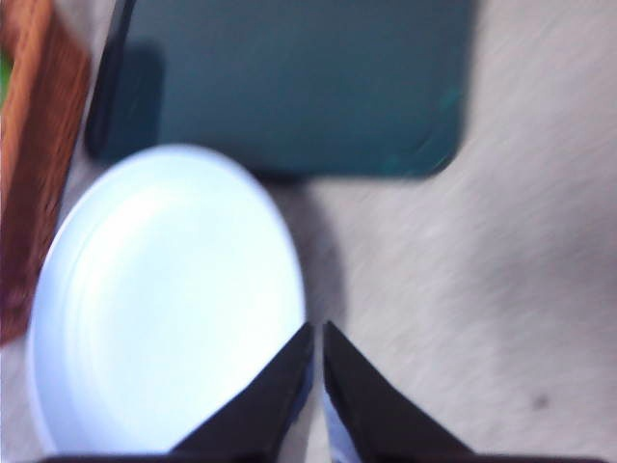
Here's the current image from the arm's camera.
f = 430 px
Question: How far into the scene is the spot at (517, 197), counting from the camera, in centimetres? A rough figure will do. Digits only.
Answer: 19

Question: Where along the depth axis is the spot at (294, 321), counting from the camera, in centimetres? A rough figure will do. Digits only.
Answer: 21

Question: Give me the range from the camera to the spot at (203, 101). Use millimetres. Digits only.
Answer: 274

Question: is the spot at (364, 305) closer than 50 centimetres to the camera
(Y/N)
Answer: Y

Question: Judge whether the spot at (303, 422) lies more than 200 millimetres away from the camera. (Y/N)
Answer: N

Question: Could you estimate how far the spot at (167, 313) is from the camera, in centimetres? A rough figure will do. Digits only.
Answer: 26

